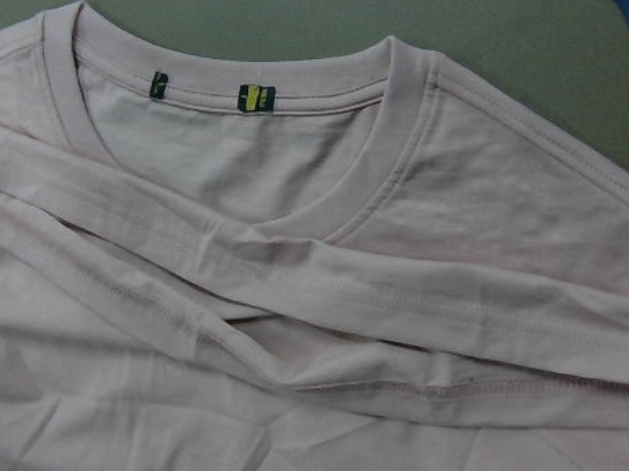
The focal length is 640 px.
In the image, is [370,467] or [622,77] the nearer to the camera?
[622,77]

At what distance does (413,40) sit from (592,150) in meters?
0.086

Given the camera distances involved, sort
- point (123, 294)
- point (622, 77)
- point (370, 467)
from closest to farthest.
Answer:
1. point (622, 77)
2. point (370, 467)
3. point (123, 294)

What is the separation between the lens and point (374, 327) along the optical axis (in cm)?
28.3

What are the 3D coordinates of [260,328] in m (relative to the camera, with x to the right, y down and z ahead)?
(-0.026, 0.044, 0.299)

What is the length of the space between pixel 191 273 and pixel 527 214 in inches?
6.07

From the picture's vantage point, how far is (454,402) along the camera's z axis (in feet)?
0.912

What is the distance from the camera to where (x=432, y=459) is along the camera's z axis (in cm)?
28.2

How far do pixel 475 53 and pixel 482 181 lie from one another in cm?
5.3

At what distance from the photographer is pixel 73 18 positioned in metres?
0.310

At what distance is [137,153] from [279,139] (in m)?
0.073

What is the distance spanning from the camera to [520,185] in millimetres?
265

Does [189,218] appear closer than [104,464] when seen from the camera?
Yes

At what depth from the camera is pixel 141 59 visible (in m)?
0.303

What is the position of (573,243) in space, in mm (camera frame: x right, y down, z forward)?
(104, 3, 262)

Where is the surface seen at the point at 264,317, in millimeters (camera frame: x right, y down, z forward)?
(-24, 38, 298)

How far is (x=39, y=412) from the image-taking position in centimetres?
32.9

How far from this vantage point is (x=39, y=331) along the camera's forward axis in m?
0.327

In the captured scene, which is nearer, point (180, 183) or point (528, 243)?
point (528, 243)

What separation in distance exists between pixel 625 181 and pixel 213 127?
177 millimetres

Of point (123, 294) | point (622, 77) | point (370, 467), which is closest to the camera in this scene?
point (622, 77)

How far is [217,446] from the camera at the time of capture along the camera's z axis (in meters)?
0.307

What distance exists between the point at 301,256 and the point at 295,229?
13mm
